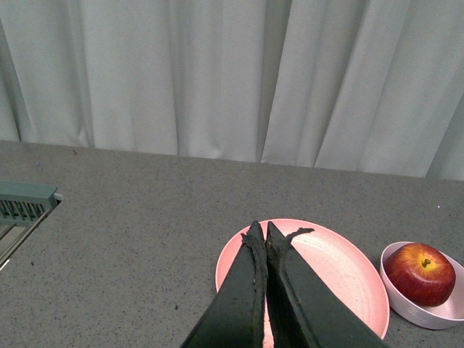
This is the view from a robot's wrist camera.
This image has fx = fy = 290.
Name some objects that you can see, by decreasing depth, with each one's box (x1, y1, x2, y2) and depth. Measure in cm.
1. white curtain: [0, 0, 464, 180], 57.4 cm
2. green metal dish rack: [0, 181, 59, 269], 56.7 cm
3. pink plate: [215, 219, 389, 348], 42.7 cm
4. white bowl: [380, 241, 464, 330], 37.6 cm
5. red apple: [384, 243, 456, 307], 36.2 cm

